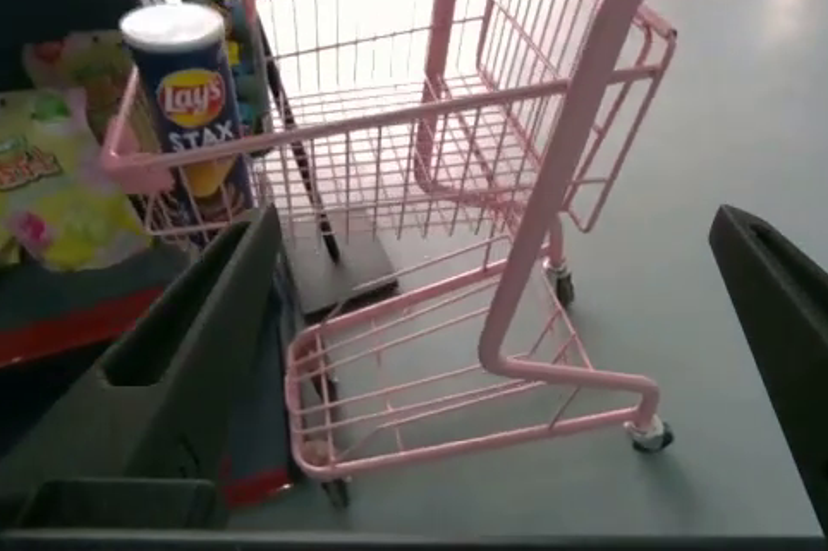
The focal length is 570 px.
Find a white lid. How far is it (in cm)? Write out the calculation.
Pixel: (167, 28)
Endpoints: (121, 28), (224, 28)
Size in pixels = 224 - 121 = 103 px
Real size: about 7.0 cm
Distance from the camera = focal length * real size / size in pixels = 570 * 7.0 / 103 = 38.7 cm
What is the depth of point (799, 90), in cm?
188.1
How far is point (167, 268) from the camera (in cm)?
65.5
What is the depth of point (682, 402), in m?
1.140
